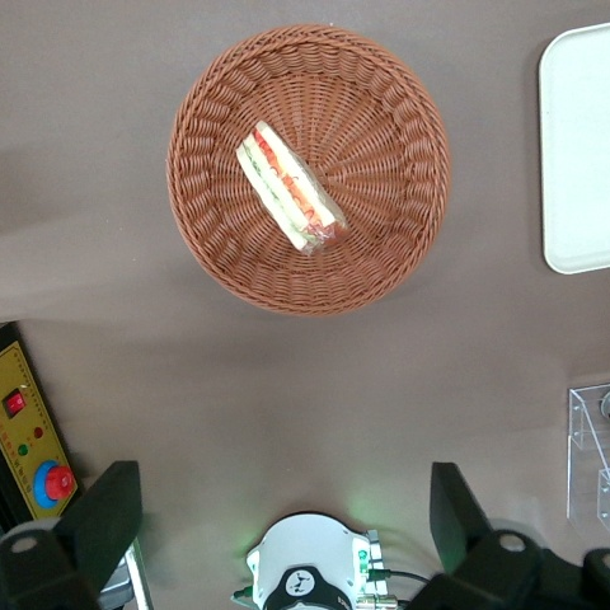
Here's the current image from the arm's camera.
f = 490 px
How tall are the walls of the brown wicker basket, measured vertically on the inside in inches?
1.8
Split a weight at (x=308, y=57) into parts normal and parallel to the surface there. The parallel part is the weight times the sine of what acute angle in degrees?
64
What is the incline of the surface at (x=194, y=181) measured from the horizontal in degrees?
62
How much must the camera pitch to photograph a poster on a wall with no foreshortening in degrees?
70
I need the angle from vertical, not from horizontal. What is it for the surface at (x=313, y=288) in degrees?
37
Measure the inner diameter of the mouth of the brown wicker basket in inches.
10.8
